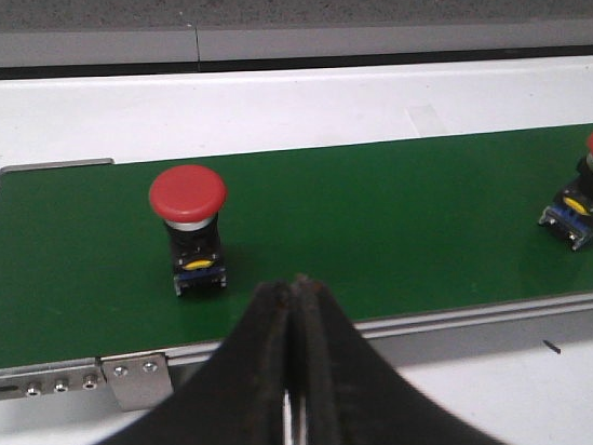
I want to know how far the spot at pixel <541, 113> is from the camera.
554 mm

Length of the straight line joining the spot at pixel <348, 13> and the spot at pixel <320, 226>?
281 mm

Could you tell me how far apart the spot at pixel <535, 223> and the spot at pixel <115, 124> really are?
375 mm

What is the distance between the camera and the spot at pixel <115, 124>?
503 mm

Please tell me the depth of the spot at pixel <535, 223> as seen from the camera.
363 mm

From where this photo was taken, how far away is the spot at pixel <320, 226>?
351 mm

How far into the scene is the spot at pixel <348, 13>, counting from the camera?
529 mm

